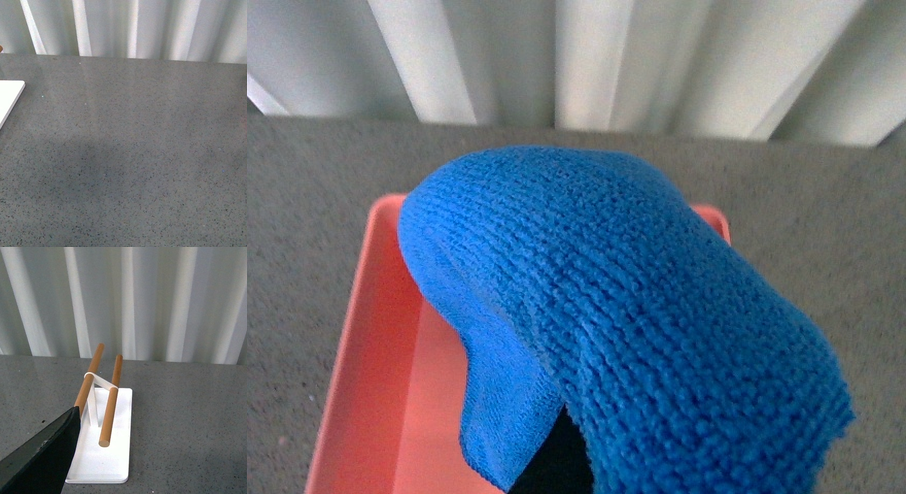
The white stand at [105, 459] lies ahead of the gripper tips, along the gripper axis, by 17.6 centimeters.
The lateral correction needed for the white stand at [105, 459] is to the left.
